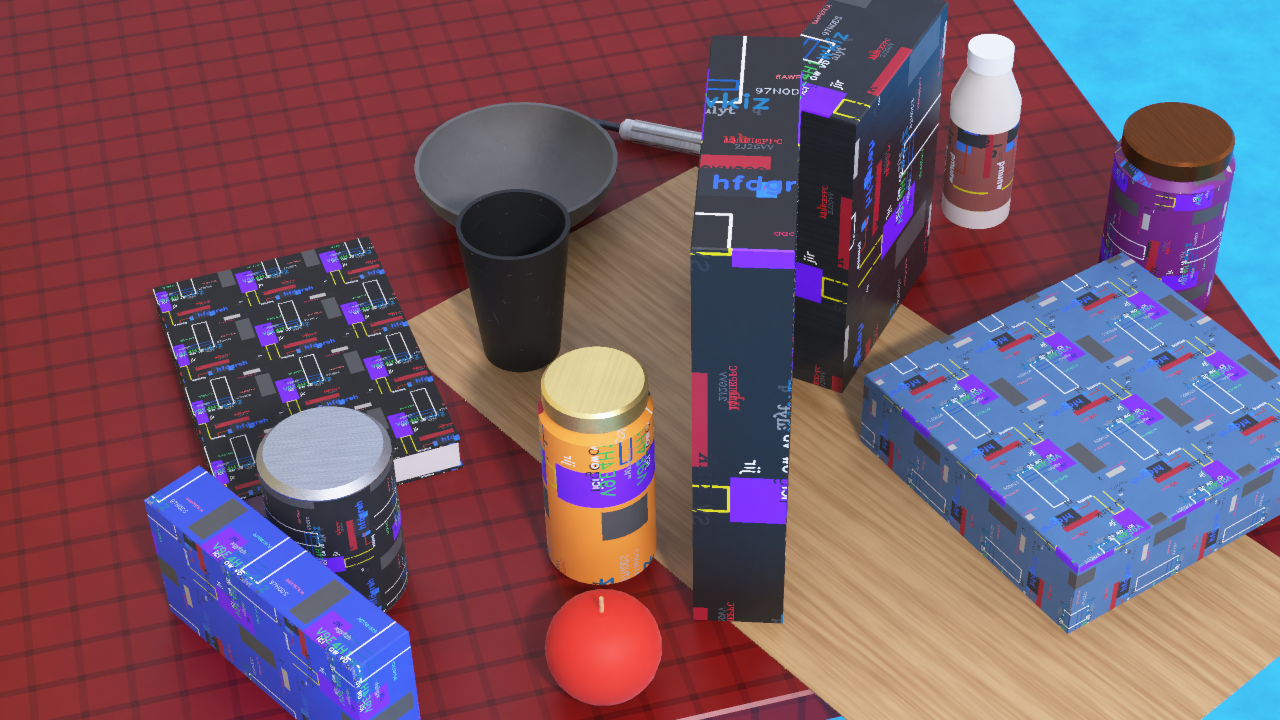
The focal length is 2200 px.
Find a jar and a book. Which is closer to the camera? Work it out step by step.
Jar: at (598, 465), depth ≈ 120.2 cm
Book: at (302, 359), depth ≈ 139.2 cm
Depths: 120.2 < 139.2
Closer to the camera: jar
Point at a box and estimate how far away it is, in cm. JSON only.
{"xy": [277, 608], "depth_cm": 114.3}
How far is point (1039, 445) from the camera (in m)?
1.271
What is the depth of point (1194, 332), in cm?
134.2
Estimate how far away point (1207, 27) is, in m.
3.023
